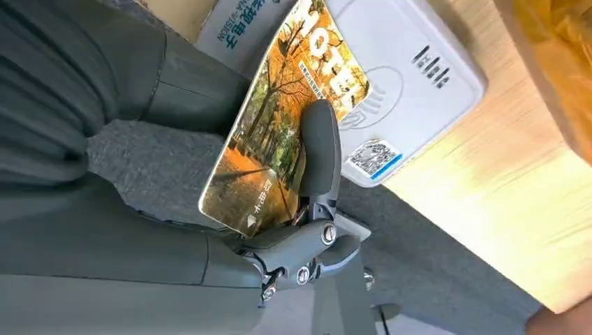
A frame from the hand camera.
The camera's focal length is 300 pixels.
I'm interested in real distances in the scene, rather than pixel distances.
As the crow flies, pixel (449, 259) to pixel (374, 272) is 0.455 m.
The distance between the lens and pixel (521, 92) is 0.181 m.
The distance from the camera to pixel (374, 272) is 1.811 m.
